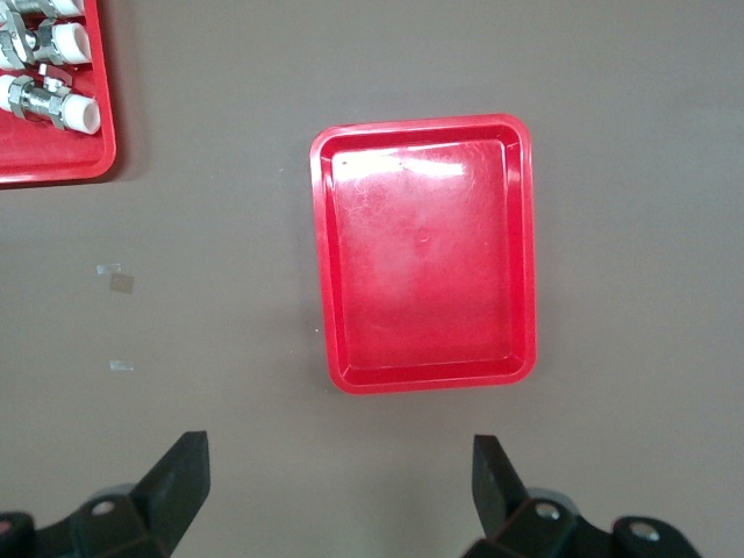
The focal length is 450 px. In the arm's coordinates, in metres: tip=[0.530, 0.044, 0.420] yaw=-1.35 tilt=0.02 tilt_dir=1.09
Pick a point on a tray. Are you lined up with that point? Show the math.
Tray: pixel (422, 202)
Spot straight below the gripper: (368, 293)
Error right in the image ≈ 0.069 m
Error up in the image ≈ 0.116 m
Image right, in the arm's axes = (cos(yaw), sin(yaw)) = (cos(-1.35), sin(-1.35)) = (0.219, -0.976)
Image up, in the arm's axes = (-sin(yaw), cos(yaw)) = (0.976, 0.219)
Move = error right · image right + error up · image up = 0.069 · (0.219, -0.976) + 0.116 · (0.976, 0.219) = (0.128, -0.042) m
Target = tip + move = (0.530, 0.044) + (0.128, -0.042) = (0.658, 0.002) m
Distance to move = √(0.128² + (-0.042)²) = 0.135 m
Lined up (within 0.02 m)? 0.135 ≥ 0.02, so no
